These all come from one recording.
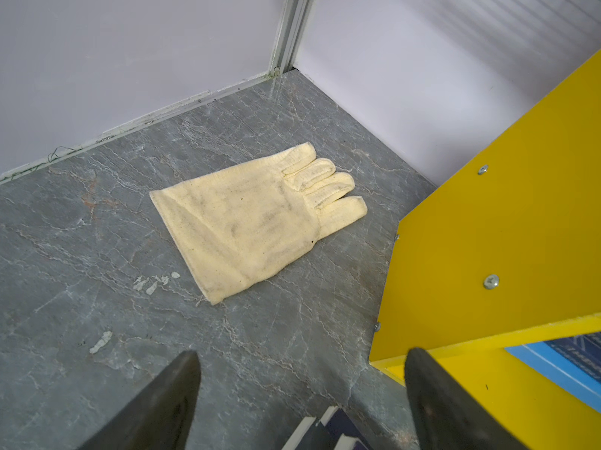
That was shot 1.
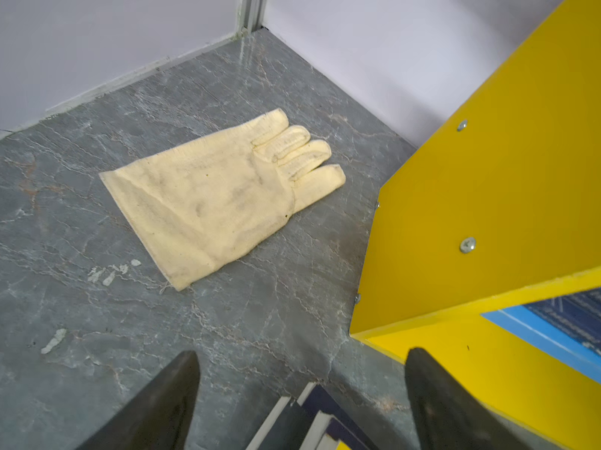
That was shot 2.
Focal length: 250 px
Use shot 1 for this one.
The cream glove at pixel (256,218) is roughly 136 millimetres across.
